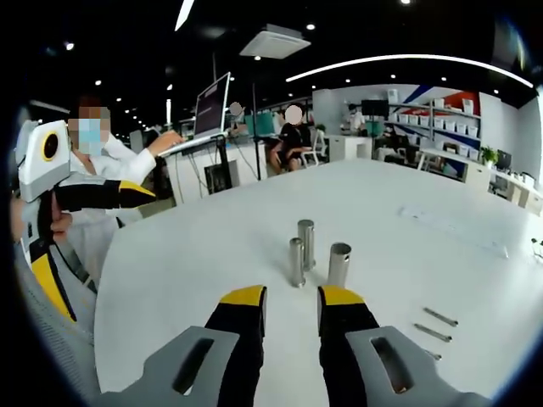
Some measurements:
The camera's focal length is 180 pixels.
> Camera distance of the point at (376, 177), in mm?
about 576 mm
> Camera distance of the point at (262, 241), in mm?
about 281 mm
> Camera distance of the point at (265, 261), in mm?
about 237 mm
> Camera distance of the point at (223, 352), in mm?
about 47 mm
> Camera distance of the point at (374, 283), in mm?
about 179 mm
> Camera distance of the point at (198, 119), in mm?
about 732 mm
